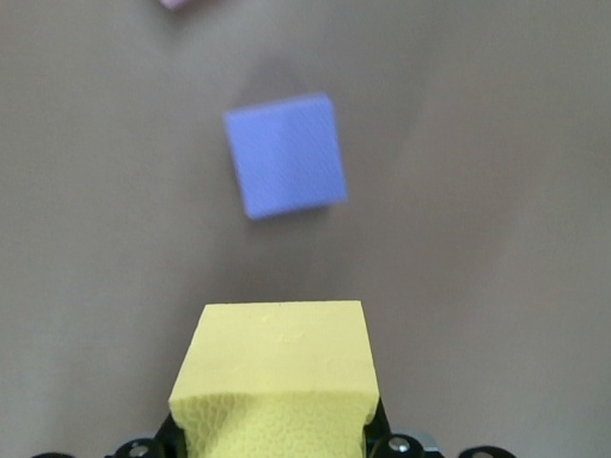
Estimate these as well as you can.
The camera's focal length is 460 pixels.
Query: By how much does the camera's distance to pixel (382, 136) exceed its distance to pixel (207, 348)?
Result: 19.0 centimetres
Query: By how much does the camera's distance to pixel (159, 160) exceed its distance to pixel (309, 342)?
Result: 17.1 centimetres
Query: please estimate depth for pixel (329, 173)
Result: 27.3 centimetres
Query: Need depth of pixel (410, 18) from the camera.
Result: 31.2 centimetres
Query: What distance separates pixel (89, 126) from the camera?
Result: 30.2 centimetres
